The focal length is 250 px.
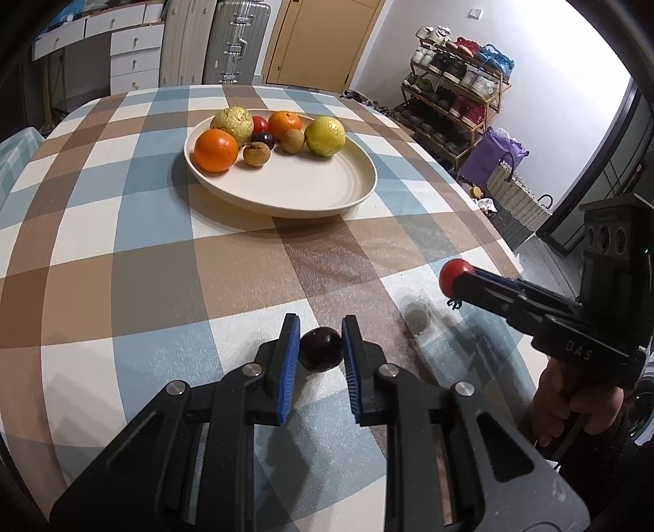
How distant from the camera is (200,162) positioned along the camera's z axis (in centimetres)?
25.7

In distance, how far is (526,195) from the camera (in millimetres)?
1022

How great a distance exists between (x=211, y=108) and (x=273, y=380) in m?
0.511

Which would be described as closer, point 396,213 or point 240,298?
point 240,298

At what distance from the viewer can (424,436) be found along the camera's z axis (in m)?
0.049

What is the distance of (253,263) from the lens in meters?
0.227

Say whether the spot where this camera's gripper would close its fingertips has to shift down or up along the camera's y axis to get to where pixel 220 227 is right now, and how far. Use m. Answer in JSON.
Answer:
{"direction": "up", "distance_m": 0.064}

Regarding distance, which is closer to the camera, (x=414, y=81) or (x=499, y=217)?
(x=499, y=217)

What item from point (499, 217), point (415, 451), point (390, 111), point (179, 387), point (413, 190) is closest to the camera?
point (415, 451)

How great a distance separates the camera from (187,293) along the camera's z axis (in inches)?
7.37

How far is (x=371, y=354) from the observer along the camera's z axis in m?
0.092

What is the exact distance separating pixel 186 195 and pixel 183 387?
240mm

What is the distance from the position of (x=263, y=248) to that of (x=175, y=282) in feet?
0.301

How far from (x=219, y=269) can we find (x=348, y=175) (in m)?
0.239

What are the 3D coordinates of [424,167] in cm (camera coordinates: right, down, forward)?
(23.8, -20.4, 51.7)

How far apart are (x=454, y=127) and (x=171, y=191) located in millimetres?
2310

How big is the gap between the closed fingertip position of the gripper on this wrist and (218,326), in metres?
0.096

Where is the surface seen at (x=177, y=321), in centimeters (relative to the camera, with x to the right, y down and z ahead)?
(-11.3, 5.1, 17.1)

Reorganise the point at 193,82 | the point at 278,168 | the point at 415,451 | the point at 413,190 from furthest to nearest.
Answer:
1. the point at 193,82
2. the point at 413,190
3. the point at 278,168
4. the point at 415,451

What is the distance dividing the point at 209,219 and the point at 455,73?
7.227 ft

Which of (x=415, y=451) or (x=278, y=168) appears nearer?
(x=415, y=451)

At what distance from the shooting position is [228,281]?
0.680 feet

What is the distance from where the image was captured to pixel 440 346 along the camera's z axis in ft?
0.764

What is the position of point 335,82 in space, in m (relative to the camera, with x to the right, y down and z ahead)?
(0.188, -2.238, 2.689)

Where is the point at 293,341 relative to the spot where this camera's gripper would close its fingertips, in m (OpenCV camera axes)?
(-0.011, 0.001, -0.029)

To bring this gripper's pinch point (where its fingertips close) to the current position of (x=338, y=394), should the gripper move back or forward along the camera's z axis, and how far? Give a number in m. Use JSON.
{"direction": "forward", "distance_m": 0.045}

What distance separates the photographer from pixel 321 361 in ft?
0.405
